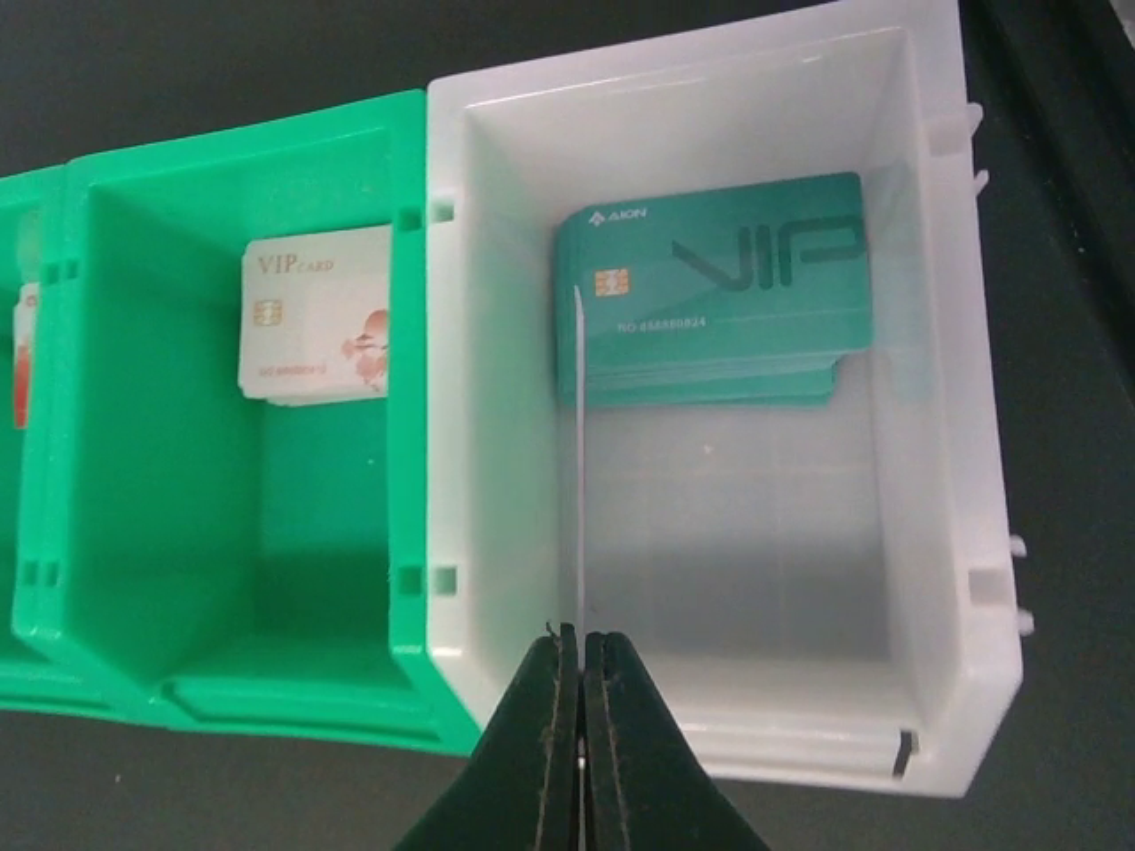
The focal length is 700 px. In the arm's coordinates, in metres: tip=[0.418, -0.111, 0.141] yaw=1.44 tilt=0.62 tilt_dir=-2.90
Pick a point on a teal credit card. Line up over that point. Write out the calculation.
Teal credit card: at (719, 284)
Going straight down, the gripper lands at: (680, 582)
Error right in the picture ~ 0.015 m
Error up in the picture ~ 0.090 m
Picture right, in the arm's axes = (cos(yaw), sin(yaw)) = (cos(1.44), sin(1.44)) = (0.130, 0.991)
Picture up, in the arm's axes = (-sin(yaw), cos(yaw)) = (-0.991, 0.130)
Move = error right * picture right + error up * picture up = 0.015 * (0.130, 0.991) + 0.090 * (-0.991, 0.130) = (-0.087, 0.027) m
Goal = tip + move = (0.418, -0.111) + (-0.087, 0.027) = (0.331, -0.084) m
Distance to move = sqrt((-0.087)**2 + 0.027**2) = 0.091 m
Already lined up (within 0.02 m)? 0.091 >= 0.02, so no
